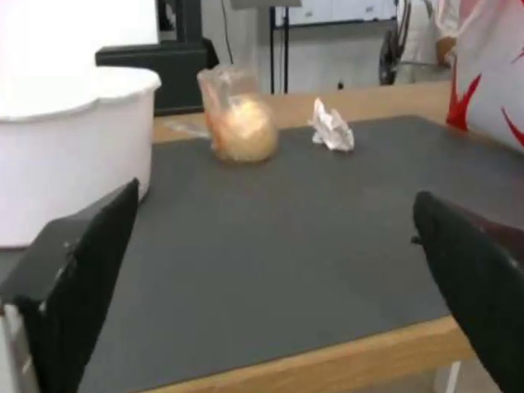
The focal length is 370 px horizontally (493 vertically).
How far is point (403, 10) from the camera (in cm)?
247.3
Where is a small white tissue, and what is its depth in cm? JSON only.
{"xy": [333, 132], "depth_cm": 48.4}
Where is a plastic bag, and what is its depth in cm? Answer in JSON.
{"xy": [240, 122], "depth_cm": 44.5}
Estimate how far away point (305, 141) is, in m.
0.537
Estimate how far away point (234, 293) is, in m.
0.258
